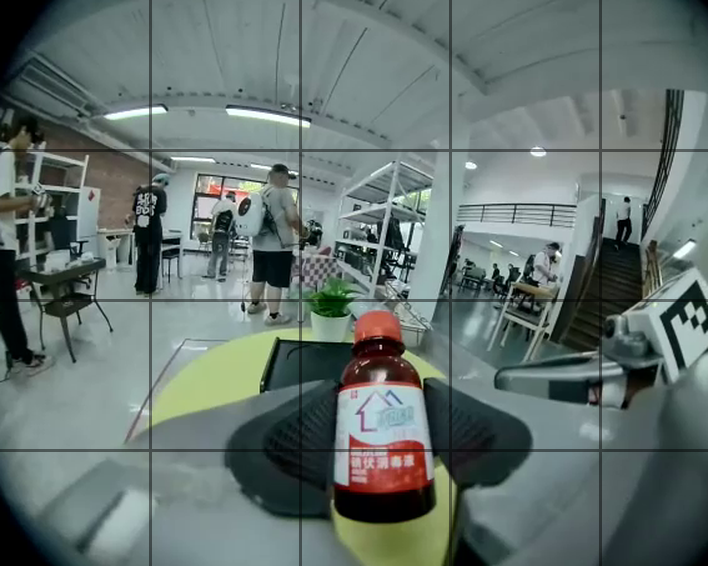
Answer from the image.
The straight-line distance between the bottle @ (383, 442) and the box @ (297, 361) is 28 centimeters.
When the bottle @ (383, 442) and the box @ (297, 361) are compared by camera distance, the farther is the box.
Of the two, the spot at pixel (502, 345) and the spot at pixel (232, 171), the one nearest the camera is the spot at pixel (502, 345).
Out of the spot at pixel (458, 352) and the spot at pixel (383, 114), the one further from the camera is the spot at pixel (383, 114).
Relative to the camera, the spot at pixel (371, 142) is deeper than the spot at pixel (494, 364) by 130 centimeters.
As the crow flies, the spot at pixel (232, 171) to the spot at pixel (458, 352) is 615 centimeters.
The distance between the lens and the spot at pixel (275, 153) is 348 centimeters.
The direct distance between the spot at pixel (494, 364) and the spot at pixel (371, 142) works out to 329 centimeters.
